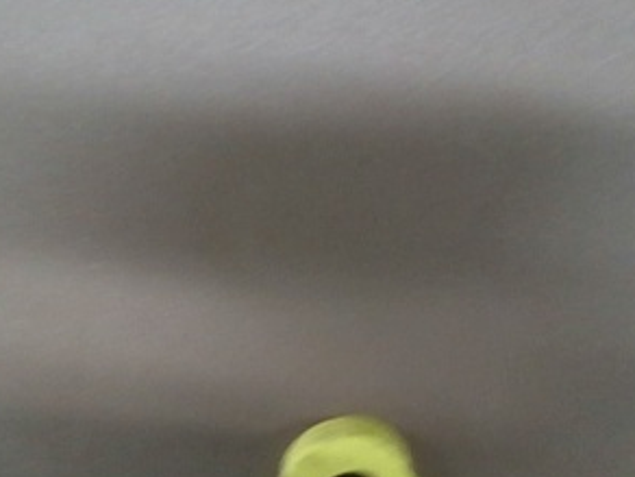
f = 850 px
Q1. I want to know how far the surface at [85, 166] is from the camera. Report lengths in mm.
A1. 146

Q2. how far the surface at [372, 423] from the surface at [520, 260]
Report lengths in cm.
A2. 4.1

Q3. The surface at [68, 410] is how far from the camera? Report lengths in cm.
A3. 15.8

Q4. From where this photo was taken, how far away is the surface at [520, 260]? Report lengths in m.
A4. 0.151

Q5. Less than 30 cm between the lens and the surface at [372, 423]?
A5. yes

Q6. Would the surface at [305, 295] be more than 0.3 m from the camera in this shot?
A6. no

